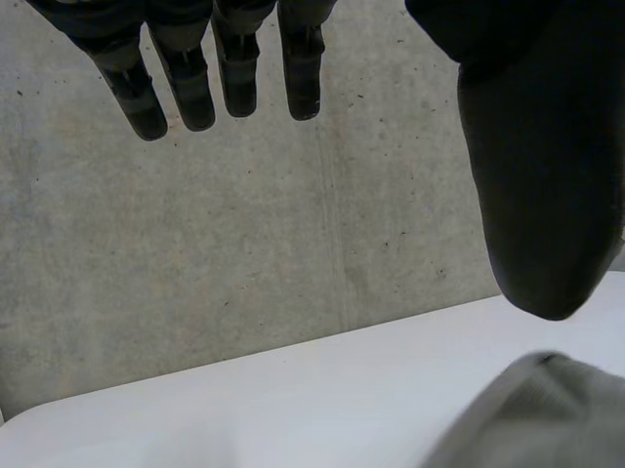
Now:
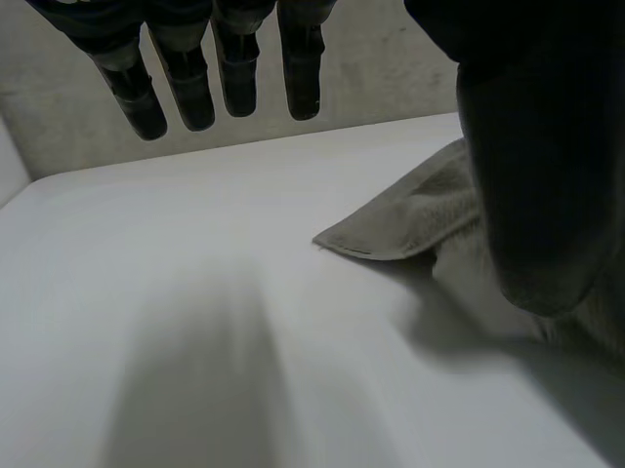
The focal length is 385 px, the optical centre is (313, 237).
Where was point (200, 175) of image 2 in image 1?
[196, 416]
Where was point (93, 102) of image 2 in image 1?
[88, 327]
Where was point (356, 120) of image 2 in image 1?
[364, 320]
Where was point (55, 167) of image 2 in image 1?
[35, 397]
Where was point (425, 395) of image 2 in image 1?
out of view
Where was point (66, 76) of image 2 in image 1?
[64, 304]
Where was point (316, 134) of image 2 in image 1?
[323, 339]
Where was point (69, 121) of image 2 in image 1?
[60, 347]
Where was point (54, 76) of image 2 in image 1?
[51, 305]
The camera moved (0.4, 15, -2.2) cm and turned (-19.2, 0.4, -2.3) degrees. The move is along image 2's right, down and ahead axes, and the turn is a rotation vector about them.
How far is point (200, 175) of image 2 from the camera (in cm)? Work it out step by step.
In image 1: (196, 416)
Lens distortion: small
With the camera's turn undone = (196, 416) rotated by (19.2, -0.4, 2.3) degrees = (199, 272)
Disparity in y = 272 - 175 = 97 px
Pixels from centre = 272 - 237 = 35 px
Depth = (focal length * move down - pixels from centre * move ahead) / disparity = (385 * 15 - 35 * (-2.2)) / 97 = (5775 - (-77)) / 97 = 5852 / 97 = 60.3 cm
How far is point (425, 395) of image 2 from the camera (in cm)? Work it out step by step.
In image 1: out of view, so can't triangulate
Estimated depth: about 23.4 cm
